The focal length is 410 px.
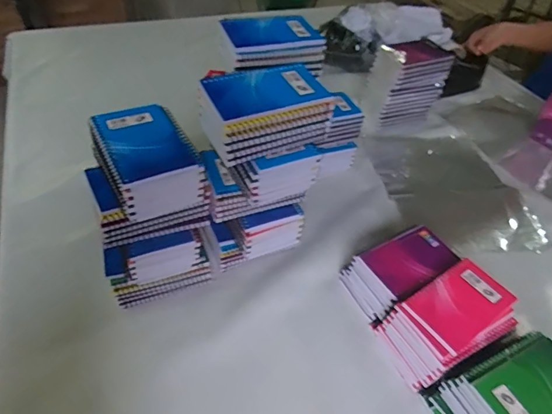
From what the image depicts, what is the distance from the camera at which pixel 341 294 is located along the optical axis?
60.8 cm

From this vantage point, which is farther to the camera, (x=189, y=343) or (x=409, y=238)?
(x=409, y=238)

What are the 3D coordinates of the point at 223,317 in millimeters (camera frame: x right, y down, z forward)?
(-72, 152, 568)

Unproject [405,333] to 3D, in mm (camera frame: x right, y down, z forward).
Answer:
(160, 157, 511)

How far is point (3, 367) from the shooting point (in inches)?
19.04

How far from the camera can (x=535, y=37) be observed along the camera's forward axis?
1.05 meters

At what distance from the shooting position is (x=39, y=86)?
0.90 metres

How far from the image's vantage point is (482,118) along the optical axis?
1.02 m

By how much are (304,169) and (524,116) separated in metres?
0.82

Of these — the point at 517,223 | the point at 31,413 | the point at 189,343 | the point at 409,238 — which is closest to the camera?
the point at 31,413

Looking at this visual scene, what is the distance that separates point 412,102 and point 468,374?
604mm

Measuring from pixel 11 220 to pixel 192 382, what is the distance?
0.41 meters

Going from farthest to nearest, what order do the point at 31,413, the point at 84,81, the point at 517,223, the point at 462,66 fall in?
the point at 462,66, the point at 84,81, the point at 517,223, the point at 31,413

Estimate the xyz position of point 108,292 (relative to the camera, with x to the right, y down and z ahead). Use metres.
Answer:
(-0.235, 0.120, 0.579)

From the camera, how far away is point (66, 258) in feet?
2.04

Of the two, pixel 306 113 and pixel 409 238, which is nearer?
pixel 306 113

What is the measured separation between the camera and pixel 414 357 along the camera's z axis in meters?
0.51

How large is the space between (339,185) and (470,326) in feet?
1.20

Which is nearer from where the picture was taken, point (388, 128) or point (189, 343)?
point (189, 343)

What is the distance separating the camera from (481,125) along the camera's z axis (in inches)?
39.68

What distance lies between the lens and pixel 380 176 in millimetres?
807

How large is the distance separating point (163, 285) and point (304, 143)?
274mm

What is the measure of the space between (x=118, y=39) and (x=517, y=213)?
0.98m
